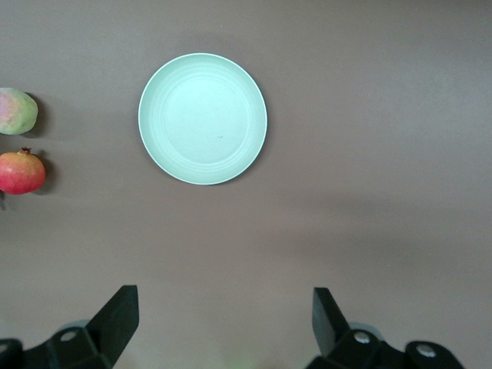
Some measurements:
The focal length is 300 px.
If the image were cropped to keep only x < width / 2, would the pomegranate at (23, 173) be cut out?
no
Would tapping the pomegranate from the right move it closer to the middle of the image?
no
